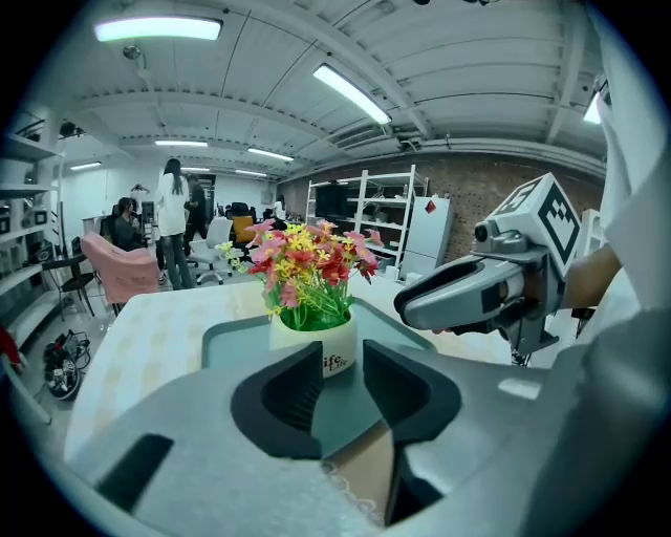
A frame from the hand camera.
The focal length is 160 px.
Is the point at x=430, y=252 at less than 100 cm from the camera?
no
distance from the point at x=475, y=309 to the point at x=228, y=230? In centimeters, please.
~266.0 cm
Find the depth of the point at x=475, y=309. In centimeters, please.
~8.4 cm
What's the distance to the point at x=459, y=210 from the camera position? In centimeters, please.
~227.7 cm
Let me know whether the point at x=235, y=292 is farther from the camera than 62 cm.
no
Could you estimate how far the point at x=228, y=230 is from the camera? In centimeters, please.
~201.8 cm
